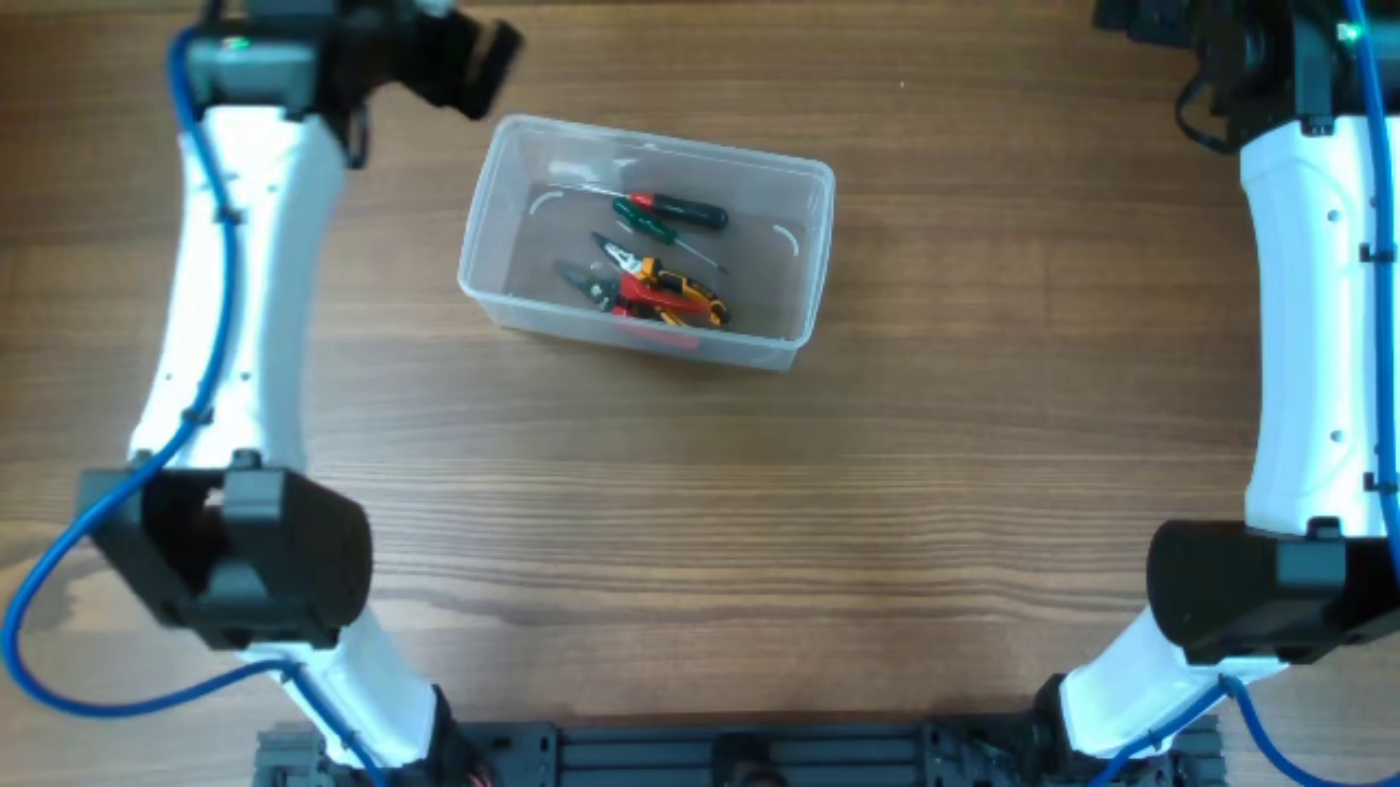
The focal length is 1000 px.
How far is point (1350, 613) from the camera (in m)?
0.47
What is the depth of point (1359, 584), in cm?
47.1
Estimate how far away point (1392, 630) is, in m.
0.46
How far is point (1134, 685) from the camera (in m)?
0.59
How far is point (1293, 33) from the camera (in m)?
0.42
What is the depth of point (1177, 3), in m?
0.59
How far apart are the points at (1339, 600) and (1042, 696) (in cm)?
29.3
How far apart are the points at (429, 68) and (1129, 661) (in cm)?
57.8
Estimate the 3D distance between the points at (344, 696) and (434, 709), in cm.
12.6
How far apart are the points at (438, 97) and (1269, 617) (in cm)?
56.6
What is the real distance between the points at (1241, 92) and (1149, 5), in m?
0.18
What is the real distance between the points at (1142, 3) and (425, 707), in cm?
63.8
